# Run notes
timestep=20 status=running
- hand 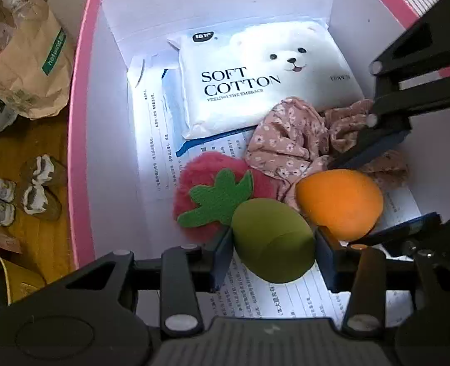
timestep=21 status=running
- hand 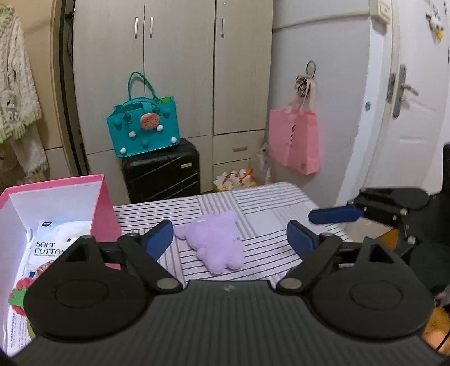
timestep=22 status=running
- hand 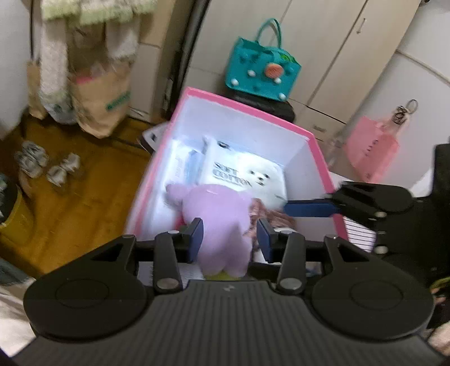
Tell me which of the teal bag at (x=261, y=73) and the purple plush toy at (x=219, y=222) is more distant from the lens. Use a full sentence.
In terms of distance to the camera, between the teal bag at (x=261, y=73) and the purple plush toy at (x=219, y=222) the larger belongs to the teal bag.
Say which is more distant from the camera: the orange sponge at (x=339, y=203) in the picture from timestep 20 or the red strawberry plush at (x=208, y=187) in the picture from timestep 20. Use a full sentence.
Between the orange sponge at (x=339, y=203) in the picture from timestep 20 and the red strawberry plush at (x=208, y=187) in the picture from timestep 20, the more distant from the lens is the red strawberry plush.
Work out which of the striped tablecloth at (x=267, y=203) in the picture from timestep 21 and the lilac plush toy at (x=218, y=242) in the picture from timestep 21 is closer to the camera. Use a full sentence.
When the striped tablecloth at (x=267, y=203) in the picture from timestep 21 and the lilac plush toy at (x=218, y=242) in the picture from timestep 21 are compared by distance to the camera, the closer is the lilac plush toy.
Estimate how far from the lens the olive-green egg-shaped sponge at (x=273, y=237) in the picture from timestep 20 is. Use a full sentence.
The estimated depth of the olive-green egg-shaped sponge at (x=273, y=237) in the picture from timestep 20 from the camera is 14.5 centimeters.
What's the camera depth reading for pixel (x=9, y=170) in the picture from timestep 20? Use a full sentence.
The distance from the camera to pixel (x=9, y=170) in the picture from timestep 20 is 104.1 centimeters.
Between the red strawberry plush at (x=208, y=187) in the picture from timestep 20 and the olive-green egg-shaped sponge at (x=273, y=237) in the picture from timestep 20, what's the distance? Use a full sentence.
distance from the red strawberry plush at (x=208, y=187) in the picture from timestep 20 to the olive-green egg-shaped sponge at (x=273, y=237) in the picture from timestep 20 is roughly 6.2 centimeters
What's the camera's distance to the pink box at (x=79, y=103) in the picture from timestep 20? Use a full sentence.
The pink box at (x=79, y=103) in the picture from timestep 20 appears at a camera distance of 14.4 centimeters.
